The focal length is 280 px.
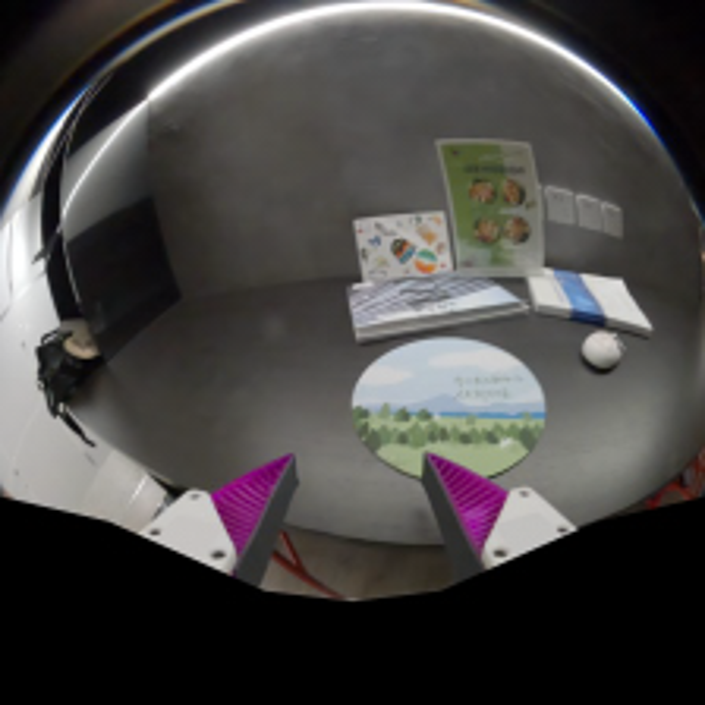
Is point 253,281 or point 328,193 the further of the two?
point 253,281

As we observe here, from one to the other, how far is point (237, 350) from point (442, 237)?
500mm

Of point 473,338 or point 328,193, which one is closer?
point 473,338

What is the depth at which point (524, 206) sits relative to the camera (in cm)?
43.2

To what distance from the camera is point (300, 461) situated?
0.810ft

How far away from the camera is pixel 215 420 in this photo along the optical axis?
31.2 cm

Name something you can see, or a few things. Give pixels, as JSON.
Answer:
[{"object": "small white mouse", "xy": [599, 350]}]

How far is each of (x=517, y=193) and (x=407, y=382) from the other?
0.471 meters

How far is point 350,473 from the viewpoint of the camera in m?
0.227

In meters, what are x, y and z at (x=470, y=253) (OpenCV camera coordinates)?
(0.254, -0.212, 0.531)

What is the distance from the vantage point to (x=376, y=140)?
494 millimetres

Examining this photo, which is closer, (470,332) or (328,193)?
(470,332)

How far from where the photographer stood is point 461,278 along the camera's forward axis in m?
0.547

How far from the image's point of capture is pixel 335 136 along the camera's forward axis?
19.89 inches

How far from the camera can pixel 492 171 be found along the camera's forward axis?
0.414 m

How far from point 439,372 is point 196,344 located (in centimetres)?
48.0

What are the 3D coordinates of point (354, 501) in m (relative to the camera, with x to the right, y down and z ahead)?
(0.001, 0.123, 0.202)

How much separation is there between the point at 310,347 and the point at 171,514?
36.2cm
